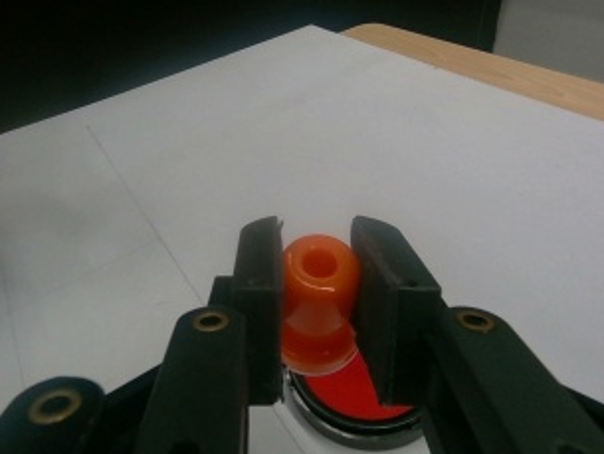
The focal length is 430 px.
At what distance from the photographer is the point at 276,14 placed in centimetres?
68.5

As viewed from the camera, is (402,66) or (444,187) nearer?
(444,187)

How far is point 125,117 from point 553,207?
1.156 feet

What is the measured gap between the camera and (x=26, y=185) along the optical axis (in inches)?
12.87

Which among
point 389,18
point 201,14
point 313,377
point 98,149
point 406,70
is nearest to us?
point 313,377

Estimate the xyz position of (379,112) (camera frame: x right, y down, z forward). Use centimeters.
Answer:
(6.2, -9.3, 35.5)

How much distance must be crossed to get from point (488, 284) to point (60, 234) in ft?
0.857

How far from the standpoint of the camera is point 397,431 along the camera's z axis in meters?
0.157

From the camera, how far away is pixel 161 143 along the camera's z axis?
353 mm

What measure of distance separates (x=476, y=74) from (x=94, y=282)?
385mm

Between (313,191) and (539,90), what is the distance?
24.8cm

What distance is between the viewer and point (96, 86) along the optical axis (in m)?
0.502

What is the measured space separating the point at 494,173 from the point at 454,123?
0.066 metres

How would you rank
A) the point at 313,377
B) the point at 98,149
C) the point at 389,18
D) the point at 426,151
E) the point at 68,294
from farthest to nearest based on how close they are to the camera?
the point at 389,18 → the point at 98,149 → the point at 426,151 → the point at 68,294 → the point at 313,377

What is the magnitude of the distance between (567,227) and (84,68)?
1.662 ft

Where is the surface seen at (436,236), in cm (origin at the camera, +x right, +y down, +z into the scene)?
(7.5, 0.6, 24.3)

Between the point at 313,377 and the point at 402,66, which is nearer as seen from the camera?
the point at 313,377

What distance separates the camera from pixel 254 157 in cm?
32.3

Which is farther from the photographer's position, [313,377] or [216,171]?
[216,171]

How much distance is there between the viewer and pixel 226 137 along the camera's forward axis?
1.146 feet

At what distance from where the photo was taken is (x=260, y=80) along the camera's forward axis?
1.388 ft

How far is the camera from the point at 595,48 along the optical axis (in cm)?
132.6

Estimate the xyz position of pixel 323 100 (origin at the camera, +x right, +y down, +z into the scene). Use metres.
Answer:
(0.019, -0.111, 0.380)
